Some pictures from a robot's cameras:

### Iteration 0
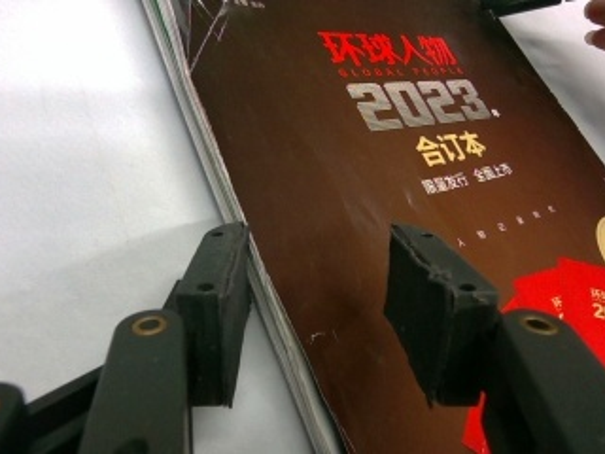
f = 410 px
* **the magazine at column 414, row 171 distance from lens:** 7.1 inches

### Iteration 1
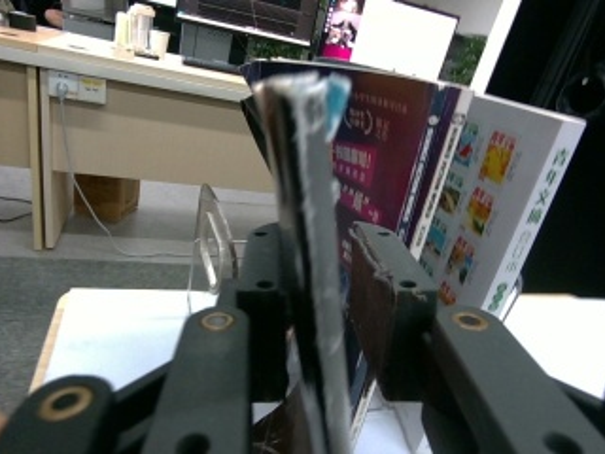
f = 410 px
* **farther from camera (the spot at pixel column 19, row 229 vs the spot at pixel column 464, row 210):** the spot at pixel column 19, row 229
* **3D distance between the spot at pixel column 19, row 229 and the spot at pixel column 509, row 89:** 75.1 inches
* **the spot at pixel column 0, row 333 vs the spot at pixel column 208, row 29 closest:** the spot at pixel column 0, row 333
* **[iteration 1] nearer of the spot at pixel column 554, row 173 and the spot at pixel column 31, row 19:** the spot at pixel column 554, row 173
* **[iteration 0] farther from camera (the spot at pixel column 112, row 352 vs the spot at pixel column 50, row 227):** the spot at pixel column 50, row 227

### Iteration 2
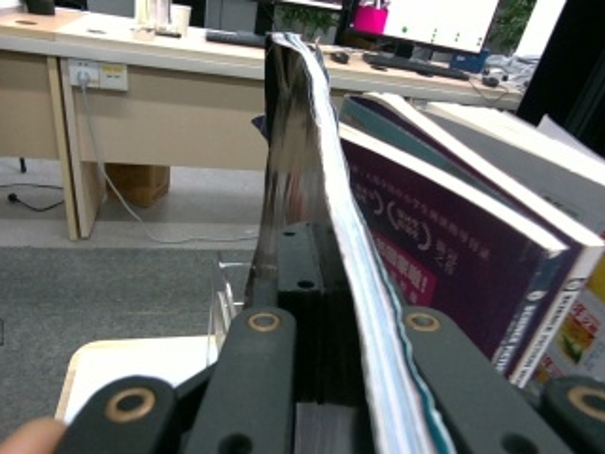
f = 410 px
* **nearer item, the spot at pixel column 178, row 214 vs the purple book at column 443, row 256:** the purple book at column 443, row 256
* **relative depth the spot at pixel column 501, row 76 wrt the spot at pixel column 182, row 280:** 11.1 inches

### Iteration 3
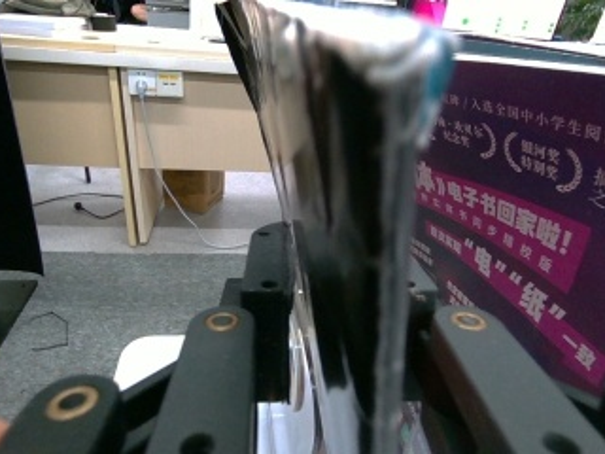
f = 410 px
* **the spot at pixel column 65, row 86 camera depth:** 49.2 inches
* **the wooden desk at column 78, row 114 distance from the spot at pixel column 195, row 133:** 14.9 inches
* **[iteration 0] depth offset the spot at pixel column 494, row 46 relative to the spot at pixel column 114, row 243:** 5.7 inches
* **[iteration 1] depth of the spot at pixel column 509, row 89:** 56.2 inches
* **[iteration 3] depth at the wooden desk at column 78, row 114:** 51.4 inches
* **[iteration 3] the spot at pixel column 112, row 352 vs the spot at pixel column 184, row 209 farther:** the spot at pixel column 184, row 209
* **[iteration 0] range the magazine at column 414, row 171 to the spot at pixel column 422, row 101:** 1.8 inches
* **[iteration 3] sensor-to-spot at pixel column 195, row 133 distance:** 55.1 inches
